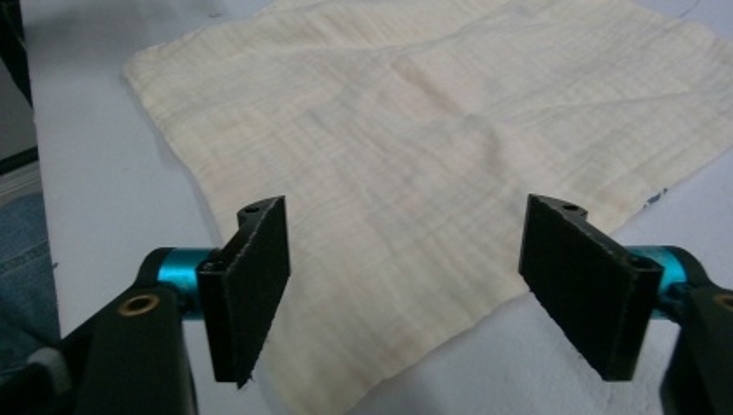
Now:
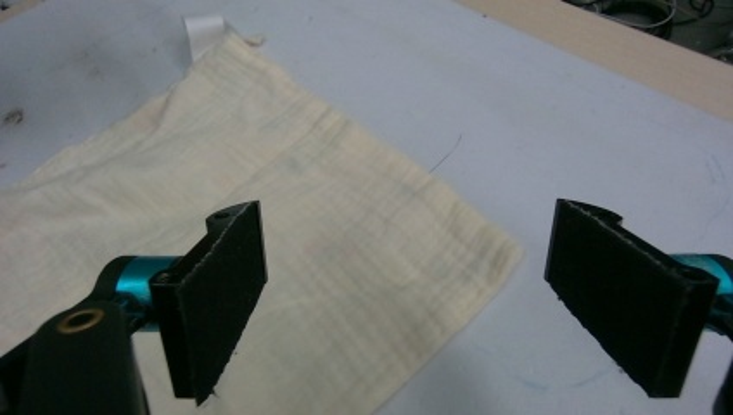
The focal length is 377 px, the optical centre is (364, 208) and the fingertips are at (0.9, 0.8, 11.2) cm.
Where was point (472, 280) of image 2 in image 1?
out of view
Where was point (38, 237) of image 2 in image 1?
[264, 58]
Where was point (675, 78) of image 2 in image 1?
out of view
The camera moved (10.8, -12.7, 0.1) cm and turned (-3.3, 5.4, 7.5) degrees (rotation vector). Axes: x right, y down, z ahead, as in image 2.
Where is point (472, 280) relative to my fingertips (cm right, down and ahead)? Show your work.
Same point in image 1: out of view, so can't triangulate
Depth ≈ 19.4 cm
Right of the camera = (x - centre x) * depth / focal length = (472 - 364) * 19.4 / 377 = 5.6 cm
Down from the camera = (y - centre y) * depth / focal length = (280 - 208) * 19.4 / 377 = 3.7 cm
Offset = (right, down, depth) - fingertips = (5.6, 3.7, 19.4) - (0.9, 0.8, 11.2) = (4.7, 2.9, 8.2) cm
Would closing now pinch that exact spot? no
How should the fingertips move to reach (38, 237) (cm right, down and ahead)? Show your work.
Same point in image 1: (264, 58)
Lens distortion: small
Corrected for the turn = (264, 58) rotated by (3.3, -5.4, -7.5) degrees = (200, 45)
Disparity in y = 45 - 237 = -192 px
Pixels from centre = 45 - 208 = -163 px
Depth = (focal length * move down - pixels from centre * move ahead) / disparity = (377 * (-12.7) - (-163) * 0.1) / (-192) = (-4787.9 - (-16.3)) / (-192) = -4771.6 / (-192) = 24.9 cm
Right of the camera ≈ -21.8 cm
Down from the camera ≈ 2.0 cm
Offset = (right, down, depth) - fingertips = (-21.8, 2.0, 24.9) - (0.9, 0.8, 11.2) = (-22.7, 1.2, 13.7) cm
Would closing now pinch that exact spot? no
